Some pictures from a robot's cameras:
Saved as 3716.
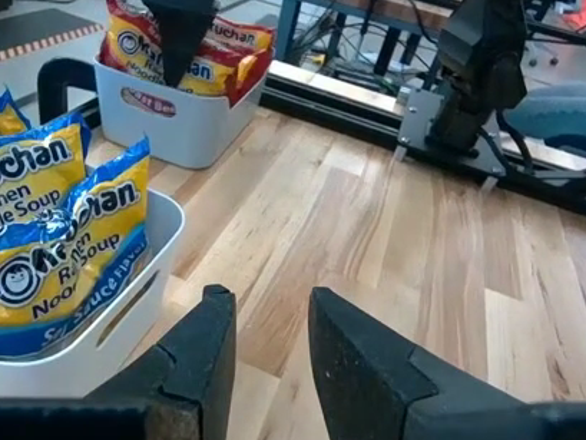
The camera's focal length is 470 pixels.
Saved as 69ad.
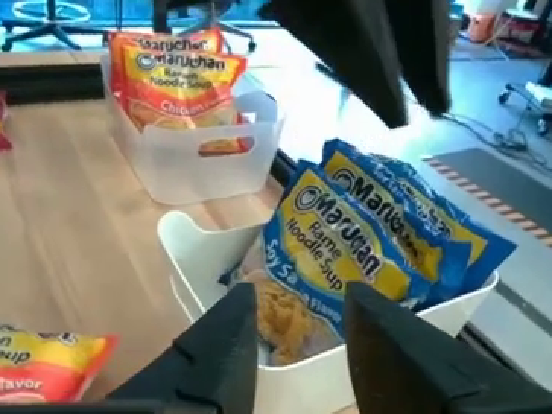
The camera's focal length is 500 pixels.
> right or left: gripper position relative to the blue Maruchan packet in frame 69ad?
left
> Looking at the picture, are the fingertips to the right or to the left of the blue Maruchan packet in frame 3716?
right
